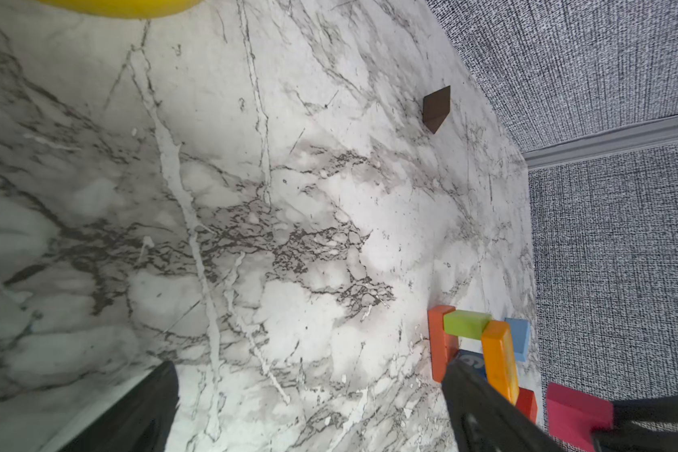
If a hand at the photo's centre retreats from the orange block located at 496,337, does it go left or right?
left
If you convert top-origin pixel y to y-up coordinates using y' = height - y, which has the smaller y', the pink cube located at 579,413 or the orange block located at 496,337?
the pink cube
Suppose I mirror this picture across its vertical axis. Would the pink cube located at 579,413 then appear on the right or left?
left
